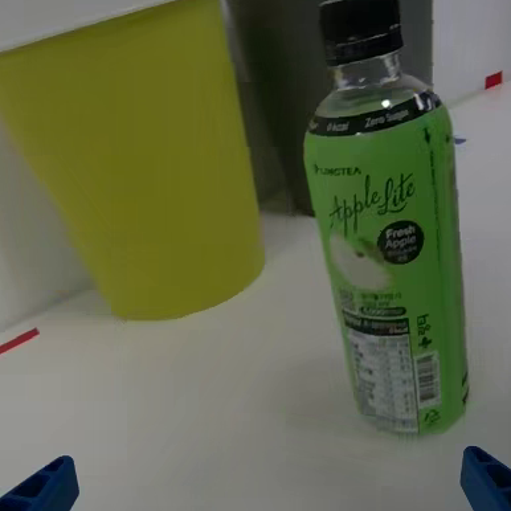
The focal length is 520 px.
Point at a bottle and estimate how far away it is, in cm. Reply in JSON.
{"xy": [380, 164], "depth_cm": 19.6}
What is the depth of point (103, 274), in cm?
44.9
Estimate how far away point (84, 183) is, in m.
0.38
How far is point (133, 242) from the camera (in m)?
0.41
